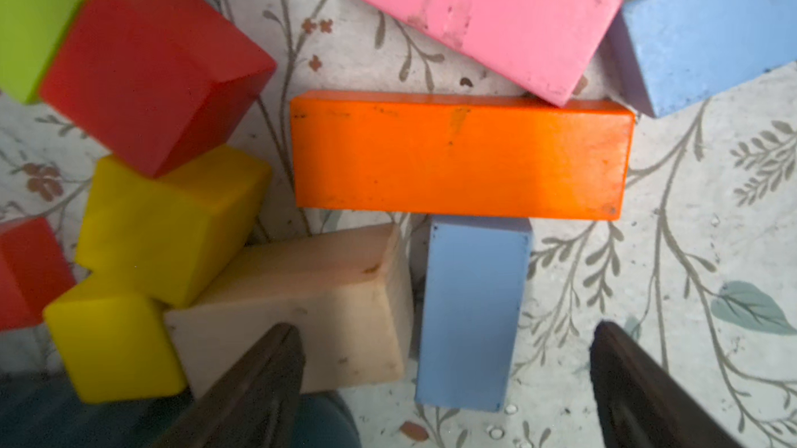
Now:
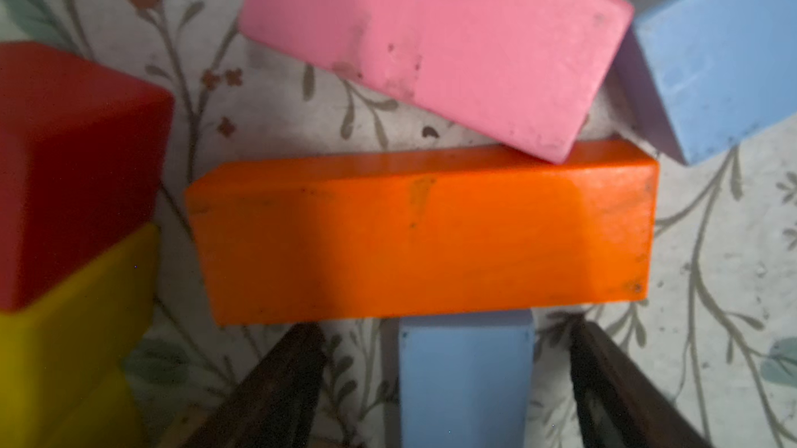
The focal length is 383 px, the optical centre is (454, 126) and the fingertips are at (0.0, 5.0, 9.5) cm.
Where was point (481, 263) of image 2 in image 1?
[497, 177]
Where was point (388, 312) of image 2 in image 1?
[424, 210]
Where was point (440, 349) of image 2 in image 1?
[461, 242]
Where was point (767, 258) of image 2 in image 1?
[720, 211]
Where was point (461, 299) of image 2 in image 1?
[480, 205]
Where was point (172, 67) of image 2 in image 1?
[282, 14]
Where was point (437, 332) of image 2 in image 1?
[459, 229]
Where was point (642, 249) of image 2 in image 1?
[618, 178]
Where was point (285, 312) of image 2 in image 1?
[349, 201]
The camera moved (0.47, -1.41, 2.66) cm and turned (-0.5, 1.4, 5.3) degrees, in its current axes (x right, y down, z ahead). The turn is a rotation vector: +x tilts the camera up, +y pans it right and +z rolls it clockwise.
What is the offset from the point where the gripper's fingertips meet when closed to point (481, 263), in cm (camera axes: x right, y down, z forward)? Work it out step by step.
In image 1: (497, 177)
Lens distortion: small
With the camera's turn undone = (497, 177) rotated by (0.5, -1.4, -5.3) degrees = (492, 170)
Disparity in y = 170 − 263 = -93 px
Pixels from centre = 170 − 126 = 44 px
Depth = (focal length × move down − pixels from centre × move ahead) / disparity = (383 × (-1.41) − 44 × 2.66) / (-93) = (-540.03 − 117.04) / (-93) = -657.07 / (-93) = 7.1 cm
Right of the camera = (x − centre x) × depth / focal length = (481 − 454) × 7.1 / 383 = 0.5 cm
Down from the camera = (y − centre y) × depth / focal length = (263 − 126) × 7.1 / 383 = 2.5 cm
Offset = (right, down, depth) − fingertips = (0.5, 2.5, 7.1) − (0.0, 5.0, 9.5) = (0.5, -2.5, -2.4) cm
Is that point where the fingertips would close? no
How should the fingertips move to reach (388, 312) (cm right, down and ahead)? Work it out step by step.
In image 1: (424, 210)
Lens distortion: small
With the camera's turn undone = (424, 210) rotated by (0.5, -1.4, -5.3) degrees = (422, 210)
Disparity in y = 210 − 312 = -102 px
Pixels from centre = 210 − 126 = 84 px
Depth = (focal length × move down − pixels from centre × move ahead) / disparity = (383 × (-1.41) − 84 × 2.66) / (-102) = (-540.03 − 223.44) / (-102) = -763.47 / (-102) = 7.5 cm
Right of the camera ≈ -1.3 cm
Down from the camera ≈ 3.4 cm
Offset = (right, down, depth) − fingertips = (-1.3, 3.4, 7.5) − (0.0, 5.0, 9.5) = (-1.3, -1.6, -2.0) cm
Is that point where the fingertips would close? no
